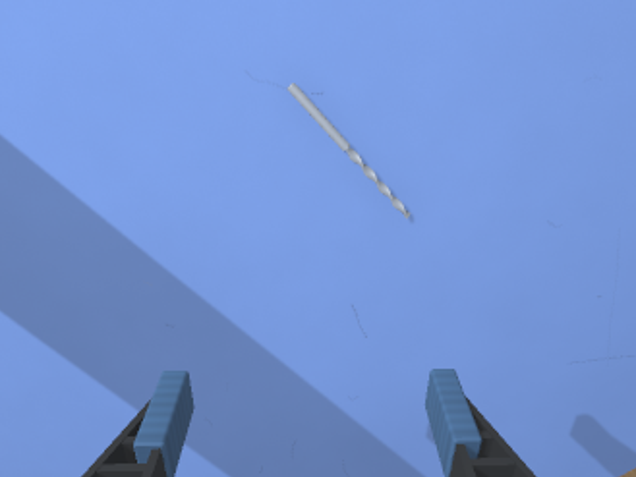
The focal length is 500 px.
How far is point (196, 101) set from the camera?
0.538 ft

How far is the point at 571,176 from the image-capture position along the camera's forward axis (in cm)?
17.2

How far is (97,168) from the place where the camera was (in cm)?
17.3

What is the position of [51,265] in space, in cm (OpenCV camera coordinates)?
(-9.8, 1.1, 18.8)

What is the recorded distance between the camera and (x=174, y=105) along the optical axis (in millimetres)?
164

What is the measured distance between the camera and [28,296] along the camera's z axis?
0.19 metres

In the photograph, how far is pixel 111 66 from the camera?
0.16 m

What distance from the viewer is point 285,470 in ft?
0.76

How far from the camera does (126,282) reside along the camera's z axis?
0.19 m

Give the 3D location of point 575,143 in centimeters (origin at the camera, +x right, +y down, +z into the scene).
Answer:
(8.7, -3.1, 16.8)

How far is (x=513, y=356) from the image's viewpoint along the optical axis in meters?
0.20
